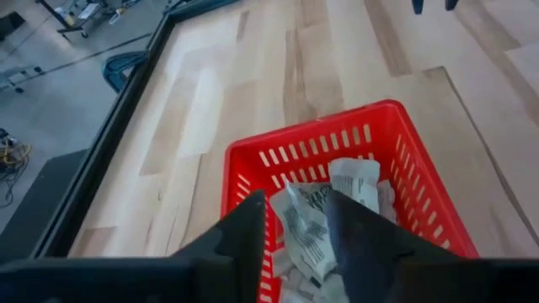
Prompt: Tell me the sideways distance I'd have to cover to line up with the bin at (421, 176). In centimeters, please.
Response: right 6.4

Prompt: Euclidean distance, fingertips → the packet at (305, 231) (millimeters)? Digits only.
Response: 56

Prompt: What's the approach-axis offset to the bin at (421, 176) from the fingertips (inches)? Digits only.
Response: 1.0

